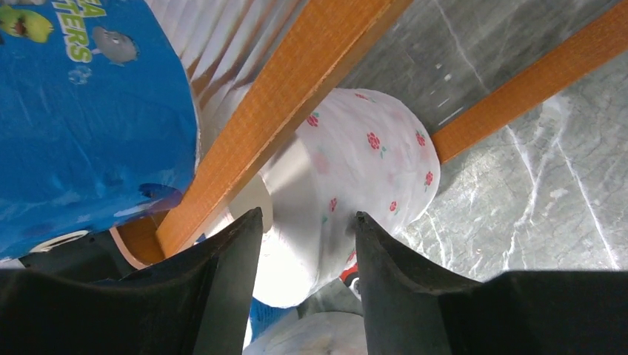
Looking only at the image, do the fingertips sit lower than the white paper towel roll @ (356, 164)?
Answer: Yes.
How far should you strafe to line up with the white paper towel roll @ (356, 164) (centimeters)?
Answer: Something like 2.2 cm right.
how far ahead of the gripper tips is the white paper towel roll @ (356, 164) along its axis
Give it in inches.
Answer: 0.6 in ahead.
